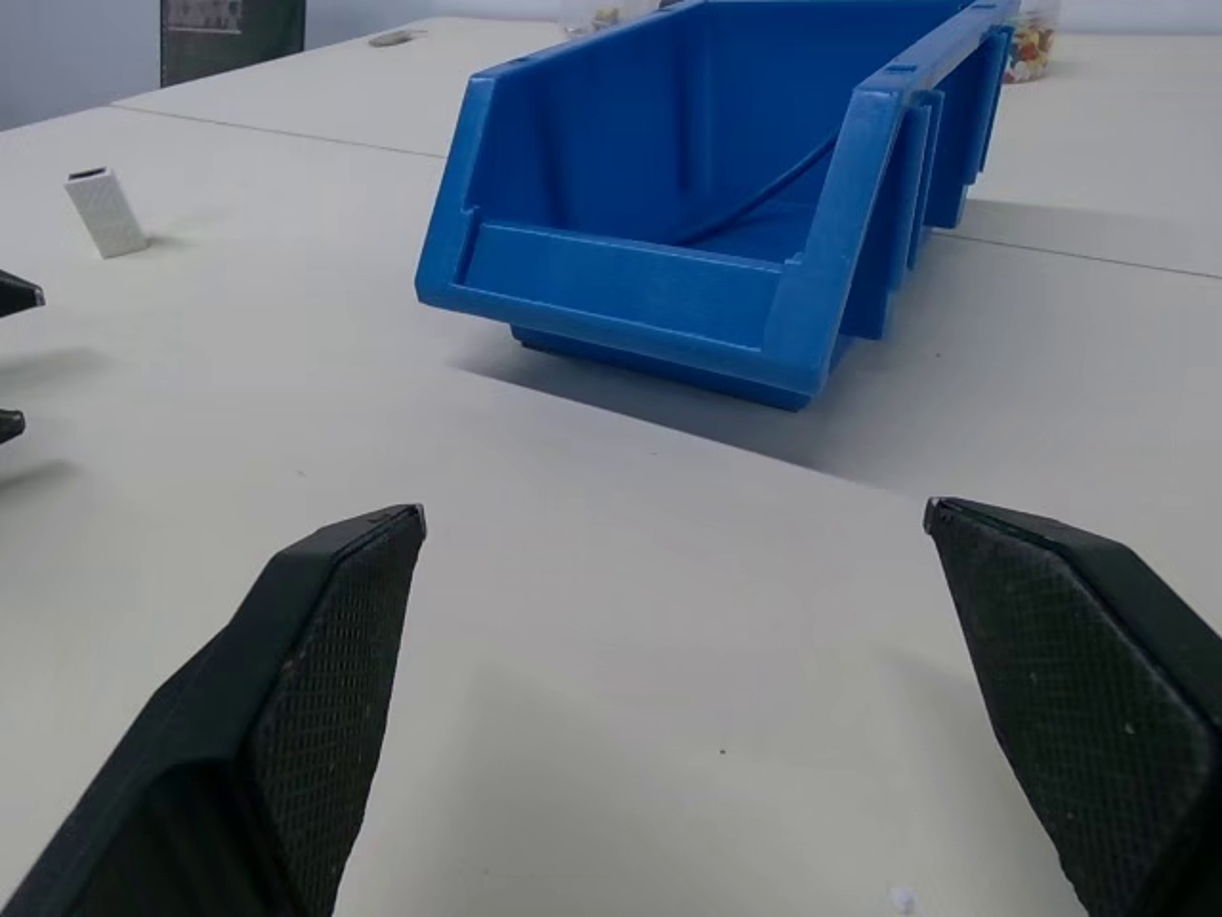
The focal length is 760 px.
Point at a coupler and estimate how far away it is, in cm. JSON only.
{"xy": [107, 213], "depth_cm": 33.1}
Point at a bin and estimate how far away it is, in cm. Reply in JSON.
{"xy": [736, 180], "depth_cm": 30.7}
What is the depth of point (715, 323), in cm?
17.6
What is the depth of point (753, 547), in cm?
16.6
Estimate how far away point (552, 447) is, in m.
0.201
